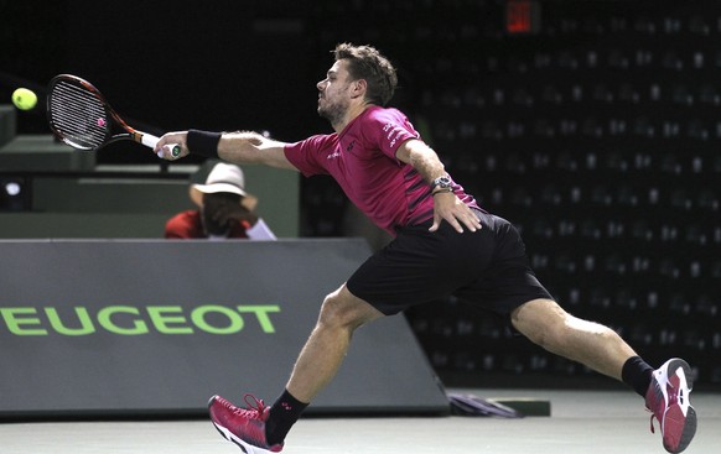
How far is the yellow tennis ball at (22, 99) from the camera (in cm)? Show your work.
Endpoints: (11, 99), (37, 99)
Actual size ≈ 11.8 cm
Apparent size = 37 - 11 = 26 px
Focal length ≈ 3590 px
Depth = focal length * actual size / apparent size = 3590 * 11.8 / 26 = 1629.3 cm
